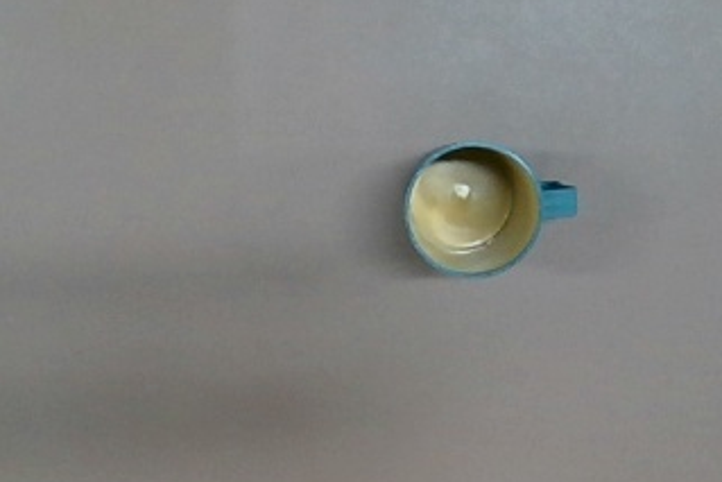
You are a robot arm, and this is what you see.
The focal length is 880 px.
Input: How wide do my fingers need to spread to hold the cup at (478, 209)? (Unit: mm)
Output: roughly 94 mm
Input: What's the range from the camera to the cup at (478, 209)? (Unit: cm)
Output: About 61.1 cm.
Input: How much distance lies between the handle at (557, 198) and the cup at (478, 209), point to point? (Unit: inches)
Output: It's about 2.2 in.
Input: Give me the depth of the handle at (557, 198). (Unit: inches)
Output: It's about 23.1 in away.
